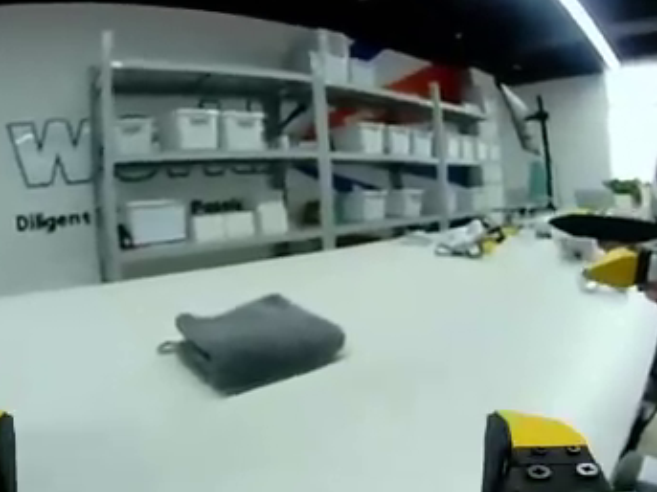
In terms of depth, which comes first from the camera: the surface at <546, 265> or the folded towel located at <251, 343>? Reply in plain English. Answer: The folded towel located at <251, 343>, I think.
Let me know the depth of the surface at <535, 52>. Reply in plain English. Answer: Maybe 14.9 feet.
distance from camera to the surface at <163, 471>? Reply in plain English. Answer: Its depth is about 0.9 feet.
